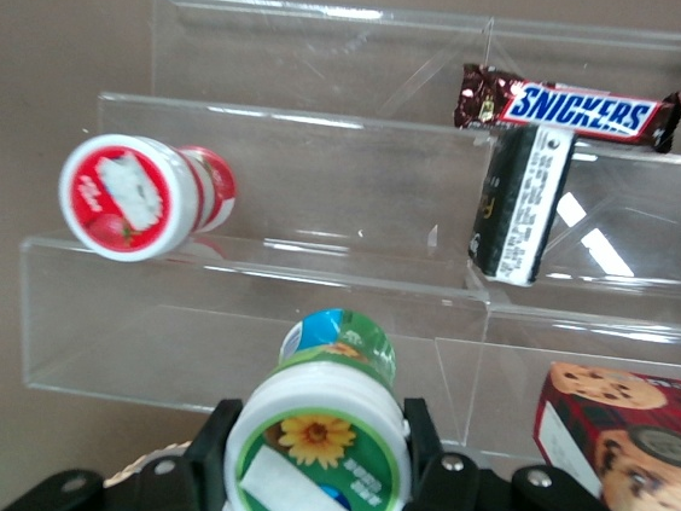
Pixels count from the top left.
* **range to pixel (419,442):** 11.8 centimetres.
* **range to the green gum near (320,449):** 12.6 centimetres.
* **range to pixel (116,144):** 19.7 centimetres.
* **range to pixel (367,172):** 35.3 centimetres.
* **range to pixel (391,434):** 12.5 centimetres.
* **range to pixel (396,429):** 12.7 centimetres.
